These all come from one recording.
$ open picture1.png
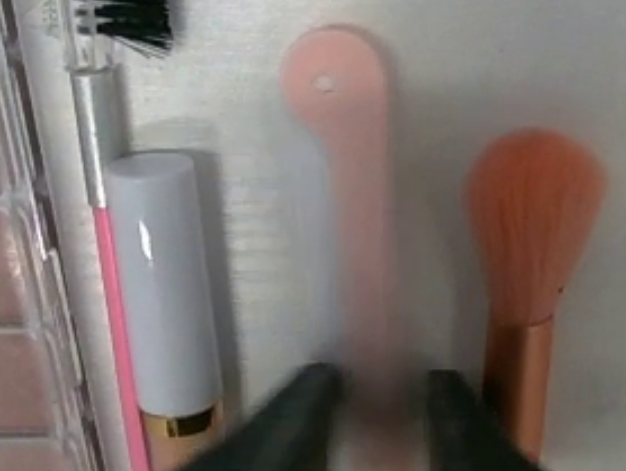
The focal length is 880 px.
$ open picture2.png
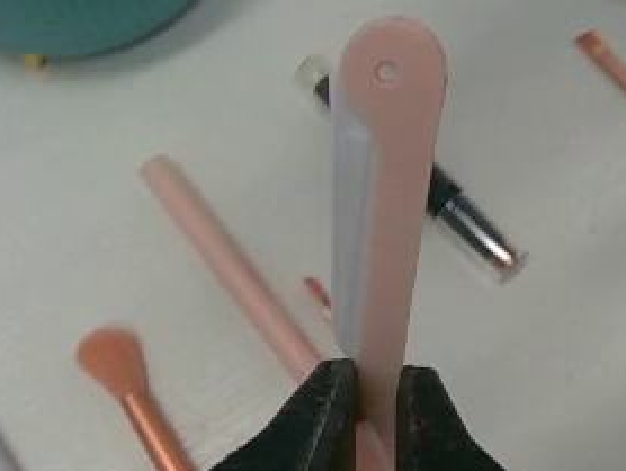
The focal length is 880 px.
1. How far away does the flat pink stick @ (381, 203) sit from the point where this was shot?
~132 millimeters
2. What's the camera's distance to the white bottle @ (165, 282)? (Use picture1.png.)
~139 millimeters
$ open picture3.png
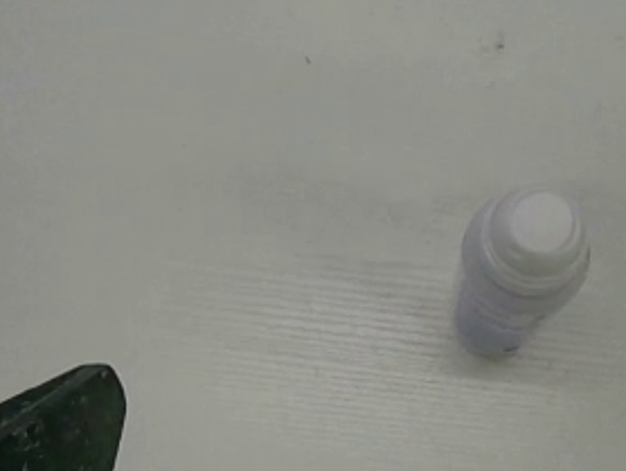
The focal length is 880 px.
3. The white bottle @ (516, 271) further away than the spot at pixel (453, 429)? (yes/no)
no
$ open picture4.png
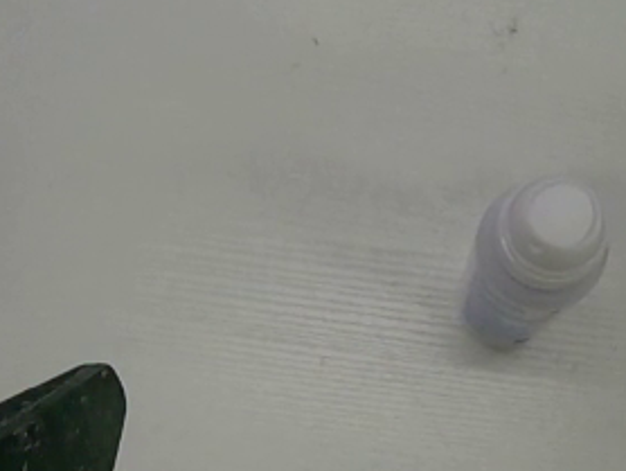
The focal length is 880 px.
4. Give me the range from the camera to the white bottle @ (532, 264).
~251 millimeters
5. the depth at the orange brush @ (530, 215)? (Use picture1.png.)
~129 millimeters
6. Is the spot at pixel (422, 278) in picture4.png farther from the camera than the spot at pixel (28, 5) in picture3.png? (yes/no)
no
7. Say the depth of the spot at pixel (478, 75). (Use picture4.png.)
~421 millimeters
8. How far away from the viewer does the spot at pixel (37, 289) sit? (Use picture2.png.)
~355 millimeters
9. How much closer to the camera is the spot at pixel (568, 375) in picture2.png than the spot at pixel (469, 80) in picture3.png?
98 millimeters
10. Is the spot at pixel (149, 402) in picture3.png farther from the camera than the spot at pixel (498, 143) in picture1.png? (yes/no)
yes
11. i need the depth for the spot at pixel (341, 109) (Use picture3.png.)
~435 millimeters
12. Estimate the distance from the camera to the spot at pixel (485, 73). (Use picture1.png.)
~128 millimeters
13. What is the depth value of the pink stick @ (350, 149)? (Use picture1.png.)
~134 millimeters
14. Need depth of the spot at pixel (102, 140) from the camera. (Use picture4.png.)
~431 millimeters
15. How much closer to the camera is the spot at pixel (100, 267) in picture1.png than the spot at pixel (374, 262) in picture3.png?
268 millimeters
